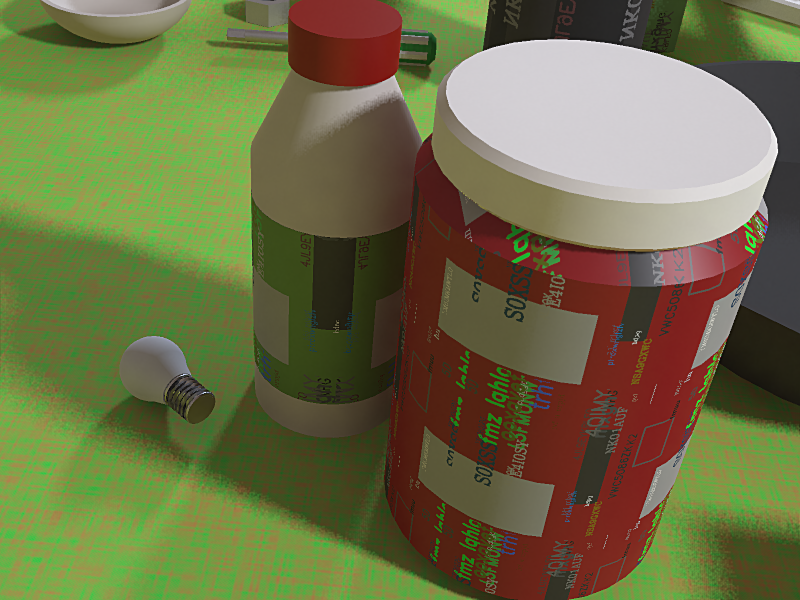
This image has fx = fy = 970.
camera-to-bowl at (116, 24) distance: 20.2 in
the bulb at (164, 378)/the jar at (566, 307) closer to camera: The jar
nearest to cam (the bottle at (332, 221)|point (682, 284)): Point (682, 284)
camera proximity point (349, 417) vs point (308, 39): Point (308, 39)
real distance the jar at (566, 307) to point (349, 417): 4.9 in
